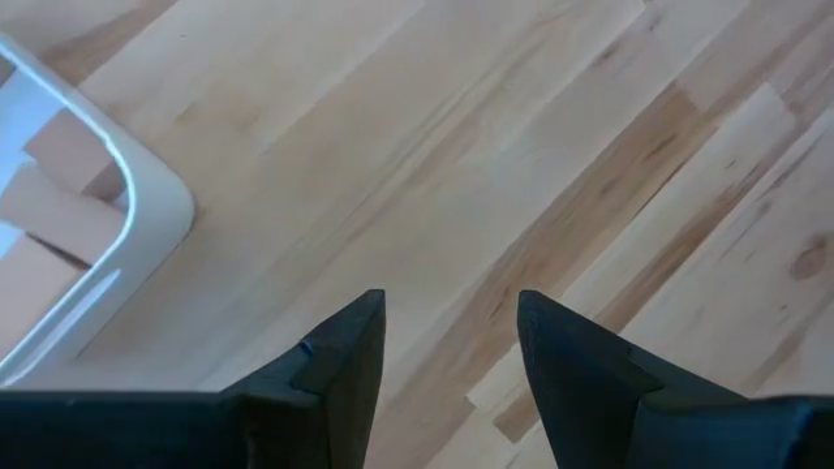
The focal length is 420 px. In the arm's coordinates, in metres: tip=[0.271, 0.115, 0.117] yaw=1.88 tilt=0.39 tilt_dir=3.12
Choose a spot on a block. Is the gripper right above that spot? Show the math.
Block: pixel (65, 147)
Going straight down, the gripper lands at: (408, 276)
Gap right in the image ~ -0.159 m
Gap up in the image ~ 0.062 m
Image right, in the arm's axes = (cos(yaw), sin(yaw)) = (cos(1.88), sin(1.88)) = (-0.304, 0.953)
Image up, in the arm's axes = (-sin(yaw), cos(yaw)) = (-0.953, -0.304)
Move = gap right * image right + gap up * image up = -0.159 * (-0.304, 0.953) + 0.062 * (-0.953, -0.304) = (-0.011, -0.170) m
Goal = tip + move = (0.271, 0.115) + (-0.011, -0.170) = (0.260, -0.055) m
Distance to move = sqrt((-0.011)**2 + (-0.170)**2) = 0.170 m
Lined up (within 0.02 m)? 0.170 >= 0.02, so no
